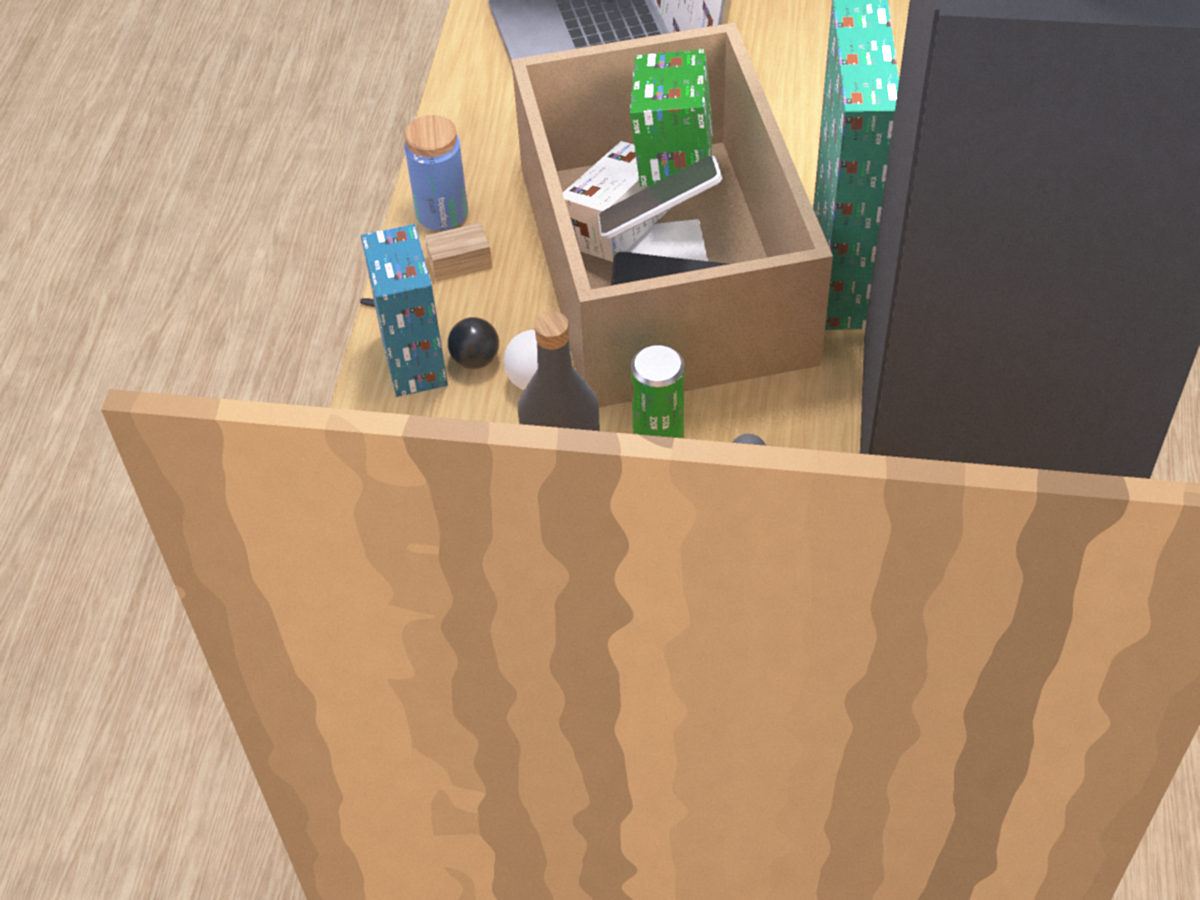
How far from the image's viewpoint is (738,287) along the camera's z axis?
172.7 cm

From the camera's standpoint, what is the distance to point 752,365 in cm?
183.0

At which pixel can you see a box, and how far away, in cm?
(670, 113), 181.2 cm

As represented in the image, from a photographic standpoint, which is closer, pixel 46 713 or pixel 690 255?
pixel 690 255

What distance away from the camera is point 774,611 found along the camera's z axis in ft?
4.438

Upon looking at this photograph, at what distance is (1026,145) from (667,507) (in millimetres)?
385

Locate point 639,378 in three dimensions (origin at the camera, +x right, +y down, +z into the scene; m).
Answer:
(0.039, -0.070, 1.681)

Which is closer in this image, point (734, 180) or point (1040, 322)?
point (1040, 322)

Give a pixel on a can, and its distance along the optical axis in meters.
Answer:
(658,392), 1.684 meters

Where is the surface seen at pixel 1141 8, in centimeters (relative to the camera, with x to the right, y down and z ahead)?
(38.1, -31.1, 120.2)

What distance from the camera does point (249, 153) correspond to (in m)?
3.187

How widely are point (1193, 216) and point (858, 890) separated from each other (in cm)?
78.5

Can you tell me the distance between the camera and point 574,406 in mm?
1559

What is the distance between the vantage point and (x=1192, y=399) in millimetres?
2756

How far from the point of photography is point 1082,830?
5.171ft

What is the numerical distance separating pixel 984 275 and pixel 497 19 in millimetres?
1017

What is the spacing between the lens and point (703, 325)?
1762mm

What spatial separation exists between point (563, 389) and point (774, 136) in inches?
17.98

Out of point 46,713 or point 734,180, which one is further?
point 46,713
